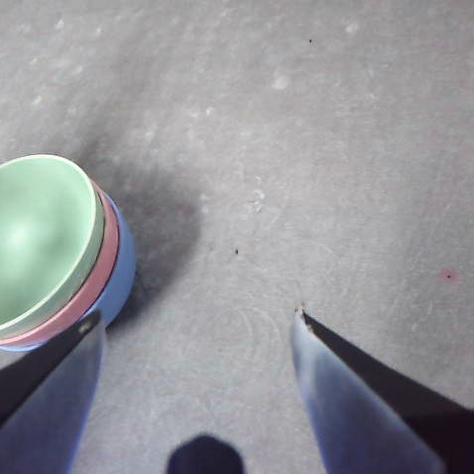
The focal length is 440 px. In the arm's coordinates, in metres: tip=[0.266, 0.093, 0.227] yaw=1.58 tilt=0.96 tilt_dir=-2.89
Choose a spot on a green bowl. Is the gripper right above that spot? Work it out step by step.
Green bowl: pixel (9, 252)
Where the gripper would land: (295, 428)
Gap right in the image ≈ -0.223 m
Gap up in the image ≈ 0.141 m
Image right, in the arm's axes = (cos(yaw), sin(yaw)) = (cos(1.58), sin(1.58)) = (-0.009, 1.000)
Image up, in the arm's axes = (-sin(yaw), cos(yaw)) = (-1.000, -0.009)
Move = gap right * image right + gap up * image up = -0.223 * (-0.009, 1.000) + 0.141 * (-1.000, -0.009) = (-0.139, -0.224) m
New position = tip + move = (0.266, 0.093) + (-0.139, -0.224) = (0.127, -0.131) m
Distance to move = sqrt((-0.139)^2 + (-0.224)^2) = 0.264 m
Lined up (within 0.02 m)? 0.264 >= 0.02, so no
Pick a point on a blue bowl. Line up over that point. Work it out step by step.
Blue bowl: pixel (110, 301)
Where the gripper would land: (295, 428)
Gap right in the image ≈ -0.116 m
Gap up in the image ≈ 0.080 m
Image right, in the arm's axes = (cos(yaw), sin(yaw)) = (cos(1.58), sin(1.58)) = (-0.009, 1.000)
Image up, in the arm's axes = (-sin(yaw), cos(yaw)) = (-1.000, -0.009)
Move = gap right * image right + gap up * image up = -0.116 * (-0.009, 1.000) + 0.080 * (-1.000, -0.009) = (-0.079, -0.117) m
New position = tip + move = (0.266, 0.093) + (-0.079, -0.117) = (0.187, -0.024) m
Distance to move = sqrt((-0.079)^2 + (-0.117)^2) = 0.141 m
Lined up before the move (within 0.02 m)? 0.141 >= 0.02, so no
